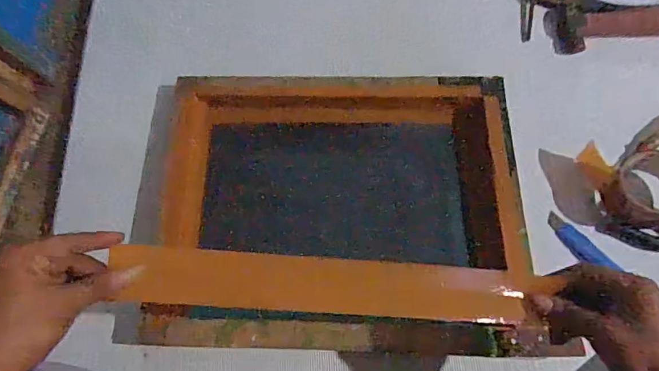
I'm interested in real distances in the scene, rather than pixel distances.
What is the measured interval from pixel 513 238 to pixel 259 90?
384mm

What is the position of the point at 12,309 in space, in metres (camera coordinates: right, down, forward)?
(-0.213, 0.083, 0.293)

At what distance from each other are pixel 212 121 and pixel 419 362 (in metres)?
0.407

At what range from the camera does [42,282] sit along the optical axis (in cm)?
32.1

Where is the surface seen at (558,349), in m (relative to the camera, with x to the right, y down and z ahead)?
(0.235, 0.169, 0.512)

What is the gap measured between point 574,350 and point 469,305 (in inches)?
4.20

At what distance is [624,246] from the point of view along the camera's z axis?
615 millimetres

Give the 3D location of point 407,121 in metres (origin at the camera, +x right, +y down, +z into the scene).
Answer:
(0.105, -0.089, 0.641)

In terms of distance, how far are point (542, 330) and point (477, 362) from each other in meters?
0.083

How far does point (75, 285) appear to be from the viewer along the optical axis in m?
0.352

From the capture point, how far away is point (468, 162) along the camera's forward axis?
1.992ft

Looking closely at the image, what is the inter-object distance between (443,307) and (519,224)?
0.134m

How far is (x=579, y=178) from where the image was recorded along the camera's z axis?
626 mm

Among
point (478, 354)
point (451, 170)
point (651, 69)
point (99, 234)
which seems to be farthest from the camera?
point (651, 69)

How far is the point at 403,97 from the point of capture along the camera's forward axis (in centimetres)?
64.5

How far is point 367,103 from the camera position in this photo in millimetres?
655

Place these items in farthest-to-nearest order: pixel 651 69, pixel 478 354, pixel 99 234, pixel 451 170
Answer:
pixel 651 69 > pixel 451 170 > pixel 478 354 > pixel 99 234

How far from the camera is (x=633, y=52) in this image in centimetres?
68.4

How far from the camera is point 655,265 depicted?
60.6 cm

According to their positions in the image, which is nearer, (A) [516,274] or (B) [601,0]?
(A) [516,274]

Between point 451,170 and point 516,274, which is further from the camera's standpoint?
point 451,170

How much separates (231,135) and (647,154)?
1.721 ft
